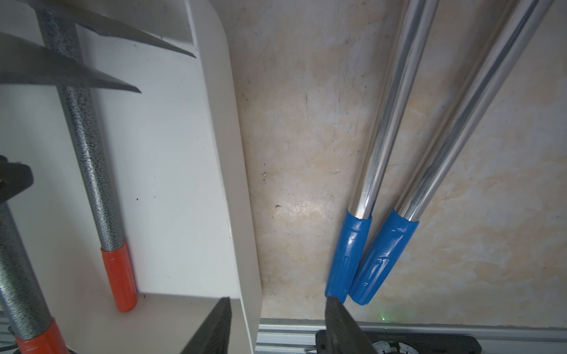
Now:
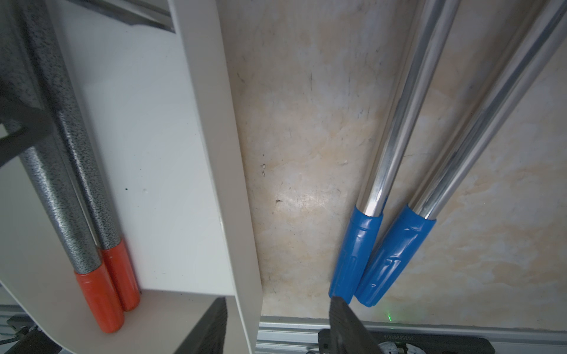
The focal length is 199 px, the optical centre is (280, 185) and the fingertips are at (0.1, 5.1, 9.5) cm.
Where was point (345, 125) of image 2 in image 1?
[337, 138]
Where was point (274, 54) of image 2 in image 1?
[275, 78]
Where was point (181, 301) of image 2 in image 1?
[183, 304]
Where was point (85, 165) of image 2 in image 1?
[99, 173]
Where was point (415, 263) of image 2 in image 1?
[404, 264]
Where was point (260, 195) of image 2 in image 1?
[261, 200]
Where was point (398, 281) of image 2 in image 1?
[389, 280]
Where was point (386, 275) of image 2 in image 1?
[376, 274]
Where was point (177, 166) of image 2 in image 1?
[186, 174]
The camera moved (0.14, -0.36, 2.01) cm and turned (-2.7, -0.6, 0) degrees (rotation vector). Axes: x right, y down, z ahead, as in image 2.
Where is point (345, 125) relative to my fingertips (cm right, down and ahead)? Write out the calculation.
In image 1: (337, 138)
Lens distortion: small
Corrected for the turn = (337, 138) rotated by (2.7, 0.6, 0) degrees = (340, 128)
Shift in x = 340 - 345 = -5 px, too small to triangulate
Estimated depth ≈ 16.5 cm
Right of the camera ≈ 5.4 cm
Down from the camera ≈ -4.6 cm
From the fingertips = (right, down, depth) - fingertips = (5.4, -4.6, 16.5) - (0.1, 5.1, 9.5) = (5.3, -9.7, 7.0) cm
Would the fingertips close on that exact spot? no
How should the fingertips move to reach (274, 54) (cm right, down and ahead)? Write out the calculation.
In image 1: (275, 78)
Lens distortion: small, but non-square pixels can throw off triangulation
Estimated depth ≈ 15.2 cm
Right of the camera ≈ -0.4 cm
Down from the camera ≈ -9.3 cm
From the fingertips = (right, down, depth) - fingertips = (-0.4, -9.3, 15.2) - (0.1, 5.1, 9.5) = (-0.5, -14.4, 5.7) cm
Would the fingertips close on that exact spot? no
